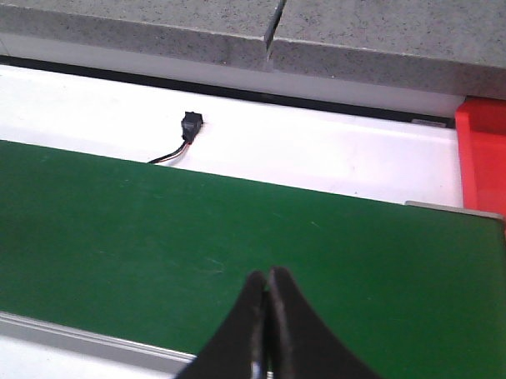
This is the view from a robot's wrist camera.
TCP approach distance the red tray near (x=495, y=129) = 0.366 m
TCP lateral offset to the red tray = Right: 0.256 m
